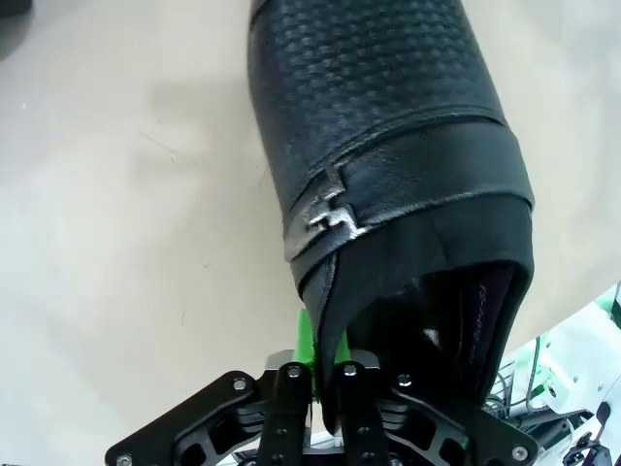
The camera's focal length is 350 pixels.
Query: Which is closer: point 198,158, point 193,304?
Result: Point 198,158
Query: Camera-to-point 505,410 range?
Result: 48.0 centimetres
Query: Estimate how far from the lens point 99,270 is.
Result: 16.8 centimetres
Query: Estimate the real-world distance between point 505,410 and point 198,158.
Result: 60.2 centimetres
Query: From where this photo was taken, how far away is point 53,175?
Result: 14.7 centimetres
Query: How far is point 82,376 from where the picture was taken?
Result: 19.2 centimetres
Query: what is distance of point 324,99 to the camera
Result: 10.6 centimetres
